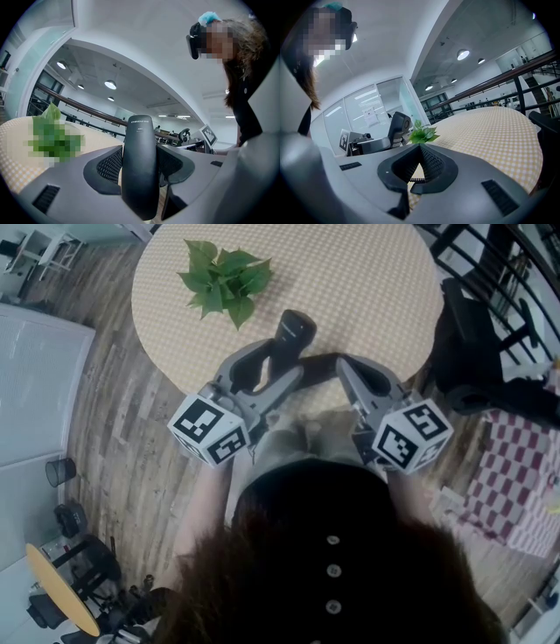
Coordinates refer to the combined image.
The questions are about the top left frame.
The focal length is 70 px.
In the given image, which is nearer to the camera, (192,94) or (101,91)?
(192,94)

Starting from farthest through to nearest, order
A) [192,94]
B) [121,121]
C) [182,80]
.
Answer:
[192,94] → [182,80] → [121,121]

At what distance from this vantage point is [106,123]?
241.87 inches

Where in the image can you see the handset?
(140, 165)

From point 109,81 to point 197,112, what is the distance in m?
3.825

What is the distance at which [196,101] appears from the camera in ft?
7.582

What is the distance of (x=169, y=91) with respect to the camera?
5.596ft

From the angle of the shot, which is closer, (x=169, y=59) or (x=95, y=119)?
(x=169, y=59)

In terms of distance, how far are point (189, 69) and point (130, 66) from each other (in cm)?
200.6

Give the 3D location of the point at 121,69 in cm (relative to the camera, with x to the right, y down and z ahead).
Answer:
(-85.6, -204.5, 279.0)

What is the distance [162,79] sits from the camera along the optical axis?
1.443 m

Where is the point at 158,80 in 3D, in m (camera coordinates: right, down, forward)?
(0.466, -0.763, 1.467)

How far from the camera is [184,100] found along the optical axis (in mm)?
1817

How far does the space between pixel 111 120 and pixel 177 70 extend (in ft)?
7.434

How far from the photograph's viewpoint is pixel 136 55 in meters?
1.193

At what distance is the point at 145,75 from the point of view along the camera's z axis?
1434 mm

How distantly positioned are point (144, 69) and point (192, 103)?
7.027 ft

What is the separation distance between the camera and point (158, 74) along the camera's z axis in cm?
139.4
